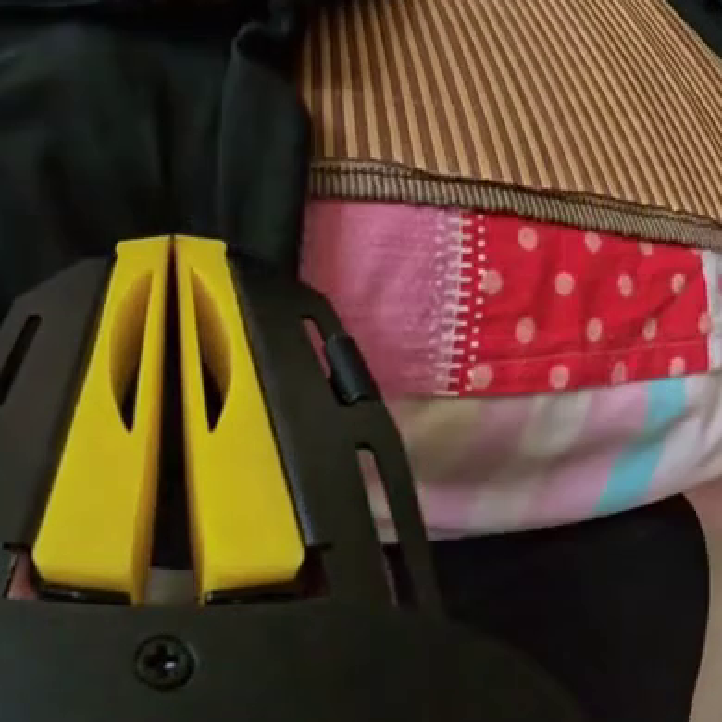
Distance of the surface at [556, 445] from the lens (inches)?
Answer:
It's 9.4 in away.
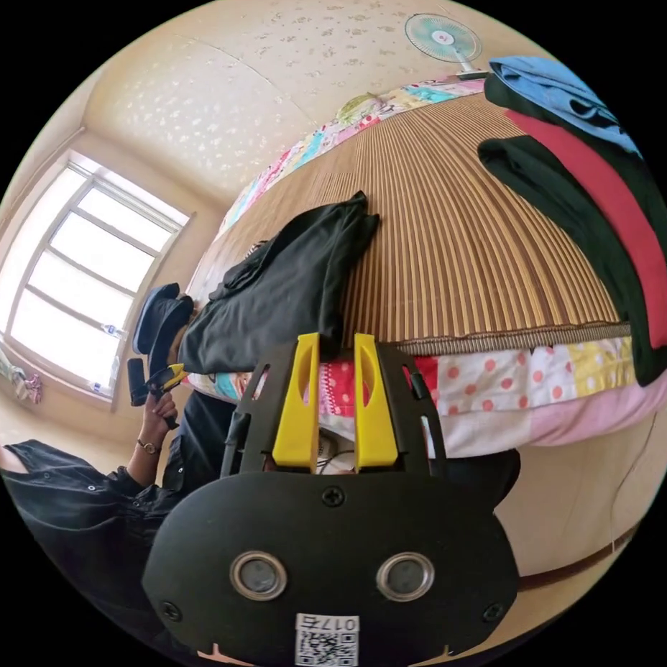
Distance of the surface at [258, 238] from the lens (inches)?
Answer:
It's 25.2 in away.
